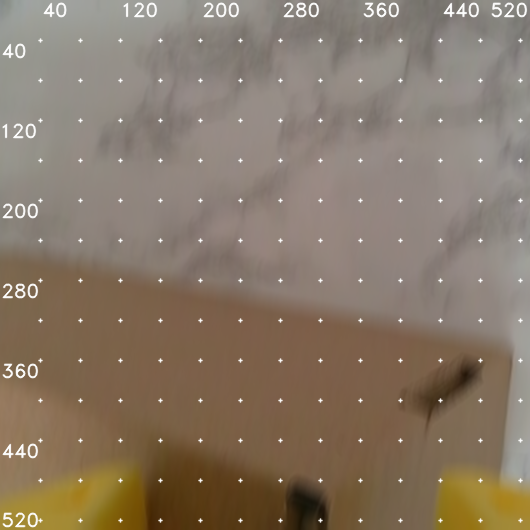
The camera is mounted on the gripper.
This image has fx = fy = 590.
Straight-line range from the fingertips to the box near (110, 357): 6.2 cm.
